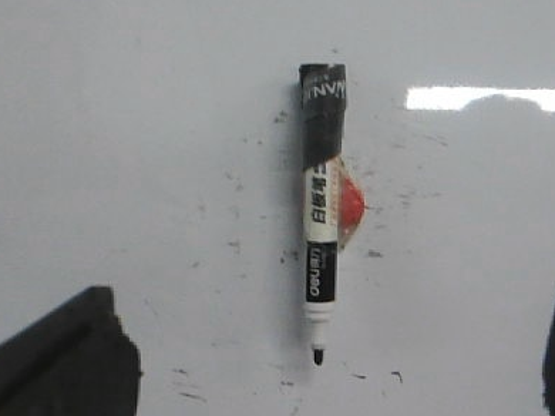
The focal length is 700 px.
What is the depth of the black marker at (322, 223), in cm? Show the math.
Actual size ≈ 13.5 cm
Endpoints: (322, 64), (322, 361)
Size in the image = 361 - 64 = 297 px
Depth = focal length · actual size / size in the image = 700 · 13.5 / 297 = 31.8 cm
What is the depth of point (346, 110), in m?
0.34
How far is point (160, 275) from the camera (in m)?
0.34
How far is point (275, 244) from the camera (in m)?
0.34
